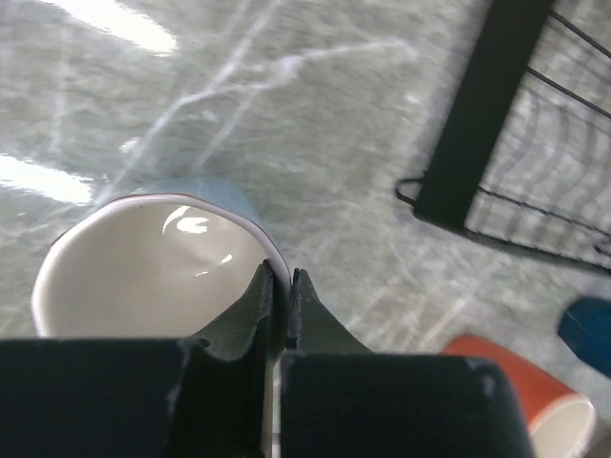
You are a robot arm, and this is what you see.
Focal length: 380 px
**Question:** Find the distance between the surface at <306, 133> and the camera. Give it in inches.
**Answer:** 9.4 in

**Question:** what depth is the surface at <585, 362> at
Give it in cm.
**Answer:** 39.0 cm

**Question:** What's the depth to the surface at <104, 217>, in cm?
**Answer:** 13.3 cm

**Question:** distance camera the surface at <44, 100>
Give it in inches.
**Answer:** 7.3 in

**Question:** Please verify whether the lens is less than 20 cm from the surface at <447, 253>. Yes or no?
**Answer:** no

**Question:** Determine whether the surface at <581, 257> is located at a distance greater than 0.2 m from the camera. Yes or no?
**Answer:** yes

